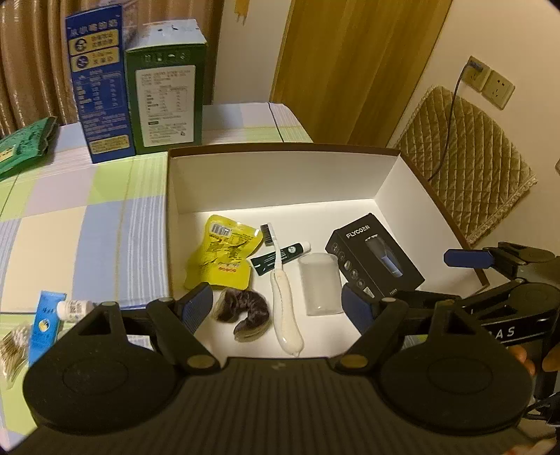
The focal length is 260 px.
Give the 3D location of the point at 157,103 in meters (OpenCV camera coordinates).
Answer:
(-0.190, -0.191, 0.351)

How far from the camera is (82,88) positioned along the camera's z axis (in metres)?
0.270

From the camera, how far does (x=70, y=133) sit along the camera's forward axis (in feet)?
1.380

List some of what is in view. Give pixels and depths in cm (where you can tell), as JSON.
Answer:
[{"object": "quilted chair", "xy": [465, 168], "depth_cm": 55.8}, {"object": "clear plastic cup", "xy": [320, 284]}, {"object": "dark hair scrunchie", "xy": [243, 307], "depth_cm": 26.3}, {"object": "blue tube", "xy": [43, 325]}, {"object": "white toothbrush", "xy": [285, 308], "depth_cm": 29.7}, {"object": "black FLYCO shaver box", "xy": [374, 257], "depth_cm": 31.6}]

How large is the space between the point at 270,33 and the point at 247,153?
471 mm

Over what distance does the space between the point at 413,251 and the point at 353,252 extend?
0.126 m

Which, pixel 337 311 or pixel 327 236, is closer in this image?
pixel 337 311

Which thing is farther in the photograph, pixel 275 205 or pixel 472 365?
pixel 275 205

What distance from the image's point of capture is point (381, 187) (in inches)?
16.75

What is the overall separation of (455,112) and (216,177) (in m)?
0.668

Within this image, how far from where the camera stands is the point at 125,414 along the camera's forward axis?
0.121ft

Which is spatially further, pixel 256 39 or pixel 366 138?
pixel 366 138

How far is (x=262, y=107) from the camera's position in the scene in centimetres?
59.0

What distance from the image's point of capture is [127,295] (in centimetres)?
26.9

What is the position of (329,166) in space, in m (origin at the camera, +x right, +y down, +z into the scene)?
(0.072, -0.081, 0.355)

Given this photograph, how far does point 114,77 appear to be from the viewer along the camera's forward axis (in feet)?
0.935

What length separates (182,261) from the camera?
0.997 ft

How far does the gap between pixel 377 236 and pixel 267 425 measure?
1.080ft
